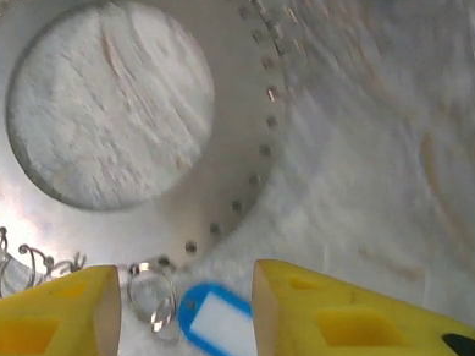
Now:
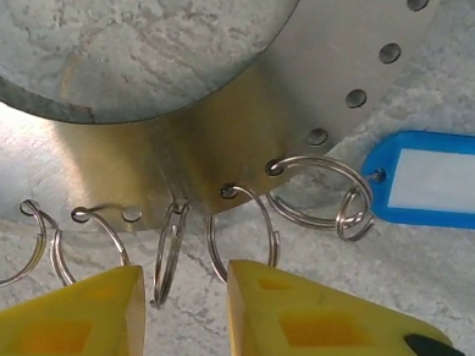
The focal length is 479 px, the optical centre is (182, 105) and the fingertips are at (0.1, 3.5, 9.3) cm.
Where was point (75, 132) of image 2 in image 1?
[48, 201]
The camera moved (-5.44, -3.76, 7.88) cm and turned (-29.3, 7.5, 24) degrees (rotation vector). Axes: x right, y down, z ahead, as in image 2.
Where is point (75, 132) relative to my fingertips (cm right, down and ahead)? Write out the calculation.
Same point in image 1: (48, 201)
Lens distortion: small
Corrected for the turn = (48, 201) rotated by (29.3, -7.5, -24) degrees = (-21, 20)
Shift in y = 20 - 132 = -112 px
Pixels from centre = 20 - 105 = -85 px
Depth = (focal length * move down - pixels from centre * move ahead) / shift = (479 * (-3.76) - (-85) * 7.88) / (-112) = (-1801.04 - (-669.8)) / (-112) = -1131.24 / (-112) = 10.1 cm
Right of the camera = (x - centre x) * depth / focal length = (75 - 182) * 10.1 / 479 = -2.3 cm
Down from the camera = (y - centre y) * depth / focal length = (132 - 105) * 10.1 / 479 = 0.6 cm
From the fingertips = (right, down, depth) - fingertips = (-2.3, 0.6, 10.1) - (0.1, 3.5, 9.3) = (-2.4, -2.9, 0.8) cm
Would closing now pinch that exact spot? no
